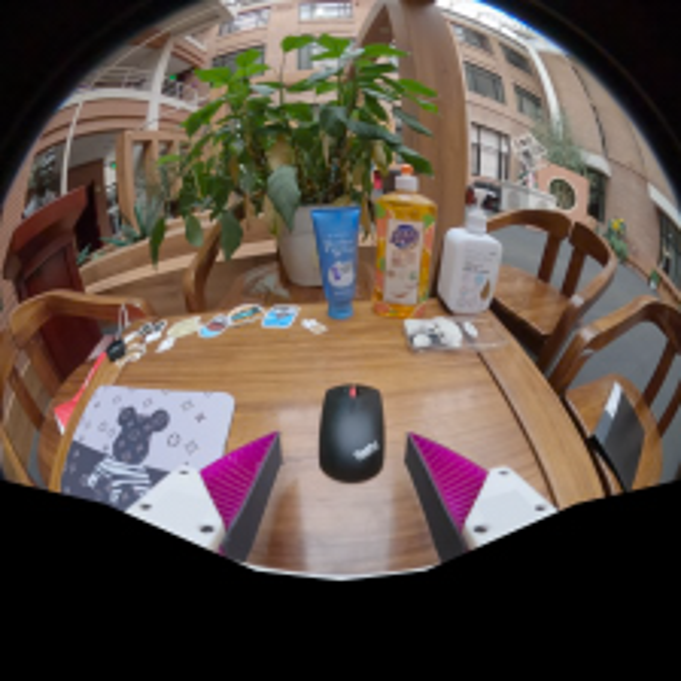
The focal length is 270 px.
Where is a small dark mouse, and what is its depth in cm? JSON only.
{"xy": [351, 430], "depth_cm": 21.1}
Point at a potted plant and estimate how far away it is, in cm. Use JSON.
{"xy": [262, 150], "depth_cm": 55.8}
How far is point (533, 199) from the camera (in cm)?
359.4
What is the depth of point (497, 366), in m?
0.297
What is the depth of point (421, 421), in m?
0.245
